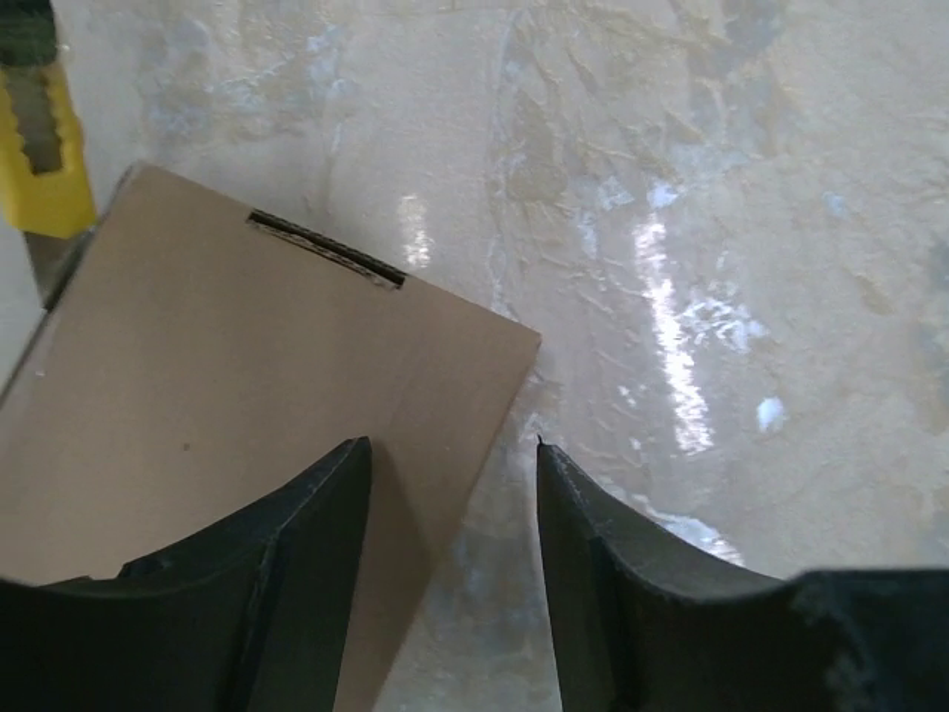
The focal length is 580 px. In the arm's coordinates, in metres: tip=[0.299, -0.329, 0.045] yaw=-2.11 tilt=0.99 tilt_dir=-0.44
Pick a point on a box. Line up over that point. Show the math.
Box: at (223, 341)
Where the gripper would land: (457, 455)
Error right in the image ≈ -0.063 m
Error up in the image ≈ 0.031 m
Image right, in the arm's axes = (cos(yaw), sin(yaw)) = (cos(-2.11), sin(-2.11)) = (-0.513, -0.858)
Image up, in the arm's axes = (-sin(yaw), cos(yaw)) = (0.858, -0.513)
Move = error right * image right + error up * image up = -0.063 * (-0.513, -0.858) + 0.031 * (0.858, -0.513) = (0.059, 0.038) m
Goal = tip + move = (0.299, -0.329) + (0.059, 0.038) = (0.358, -0.291) m
Length of the move = sqrt(0.059^2 + 0.038^2) = 0.070 m
Lined up already (within 0.02 m)? 0.070 >= 0.02, so no
